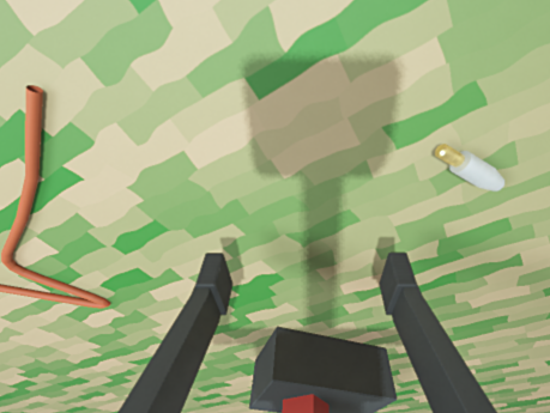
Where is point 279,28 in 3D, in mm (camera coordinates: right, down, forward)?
(2, -55, 88)

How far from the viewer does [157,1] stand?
3.44 inches

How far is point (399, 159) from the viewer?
11.2 centimetres

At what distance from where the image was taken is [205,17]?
0.088m

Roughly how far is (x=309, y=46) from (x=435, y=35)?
0.128 feet

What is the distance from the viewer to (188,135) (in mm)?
114

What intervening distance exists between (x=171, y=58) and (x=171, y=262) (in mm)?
107

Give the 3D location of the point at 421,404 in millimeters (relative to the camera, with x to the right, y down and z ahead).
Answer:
(155, 209, 288)

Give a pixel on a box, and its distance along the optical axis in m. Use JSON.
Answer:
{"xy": [322, 374], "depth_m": 0.186}

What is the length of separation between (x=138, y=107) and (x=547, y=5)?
0.134m

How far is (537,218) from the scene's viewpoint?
0.407ft

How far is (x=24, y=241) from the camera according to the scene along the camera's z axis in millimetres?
162

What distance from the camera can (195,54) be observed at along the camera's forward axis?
95 mm

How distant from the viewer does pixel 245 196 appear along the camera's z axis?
13.1cm

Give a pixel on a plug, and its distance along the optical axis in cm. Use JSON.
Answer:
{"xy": [471, 168], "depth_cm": 10.1}
